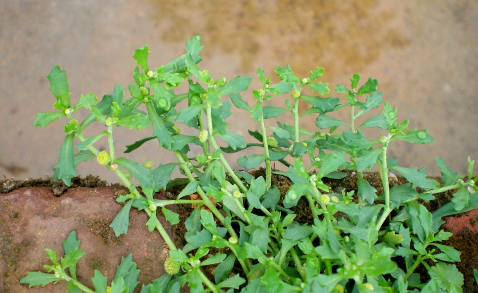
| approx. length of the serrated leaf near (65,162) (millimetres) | 19 |
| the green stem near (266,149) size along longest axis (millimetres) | 38 |
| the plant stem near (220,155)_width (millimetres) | 2 |
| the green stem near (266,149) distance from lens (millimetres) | 303 |
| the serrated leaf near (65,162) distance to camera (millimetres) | 270 |
